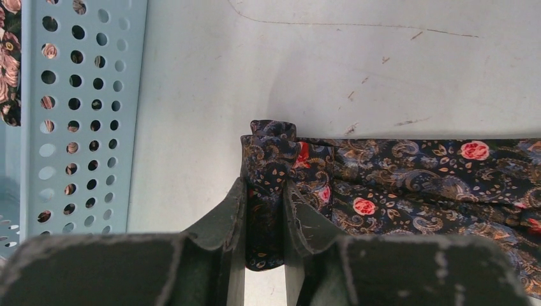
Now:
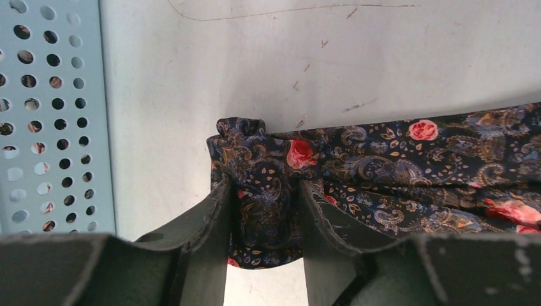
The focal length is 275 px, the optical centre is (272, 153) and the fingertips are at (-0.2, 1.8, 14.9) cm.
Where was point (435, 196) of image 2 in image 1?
[481, 212]
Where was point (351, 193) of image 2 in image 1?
[392, 199]
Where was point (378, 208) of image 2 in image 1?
[418, 214]
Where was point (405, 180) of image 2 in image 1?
[451, 195]
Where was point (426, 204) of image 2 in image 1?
[467, 215]
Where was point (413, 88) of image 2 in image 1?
[467, 111]
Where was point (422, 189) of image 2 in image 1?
[468, 205]
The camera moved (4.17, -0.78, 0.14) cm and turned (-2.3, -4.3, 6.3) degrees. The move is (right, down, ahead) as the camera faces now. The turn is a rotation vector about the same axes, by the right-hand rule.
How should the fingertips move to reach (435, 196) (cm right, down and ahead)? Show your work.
Same point in image 1: (481, 212)
Lens distortion: small
With the camera's turn undone = (481, 212) rotated by (2.3, 4.3, -6.3) degrees = (519, 178)
Disparity in x = 519 - 435 = 84 px
Pixels from centre = 519 - 272 = 247 px
Depth = (focal length * move right - pixels from centre * move ahead) / disparity = (275 * 4.17 - 247 * 0.14) / 84 = (1146.75 - 34.58) / 84 = 1112.17 / 84 = 13.2 cm
Right of the camera = (x - centre x) * depth / focal length = (435 - 272) * 13.2 / 275 = 7.8 cm
Down from the camera = (y - centre y) * depth / focal length = (196 - 153) * 13.2 / 275 = 2.1 cm
From the fingertips = (right, down, depth) - fingertips = (7.8, 2.1, 13.2) - (-0.2, 1.8, 14.9) = (8.0, 0.3, -1.7) cm
Would closing now pinch that exact spot? no
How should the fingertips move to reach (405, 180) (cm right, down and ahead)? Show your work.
Same point in image 1: (451, 195)
Lens distortion: small
With the camera's turn undone = (451, 195) rotated by (2.3, 4.3, -6.3) degrees = (484, 164)
Disparity in x = 484 - 405 = 79 px
Pixels from centre = 484 - 272 = 212 px
Depth = (focal length * move right - pixels from centre * move ahead) / disparity = (275 * 4.17 - 212 * 0.14) / 79 = (1146.75 - 29.68) / 79 = 1117.07 / 79 = 14.1 cm
Right of the camera = (x - centre x) * depth / focal length = (405 - 272) * 14.1 / 275 = 6.8 cm
Down from the camera = (y - centre y) * depth / focal length = (180 - 153) * 14.1 / 275 = 1.4 cm
From the fingertips = (right, down, depth) - fingertips = (6.8, 1.4, 14.1) - (-0.2, 1.8, 14.9) = (7.0, -0.4, -0.8) cm
Would closing now pinch that exact spot? no
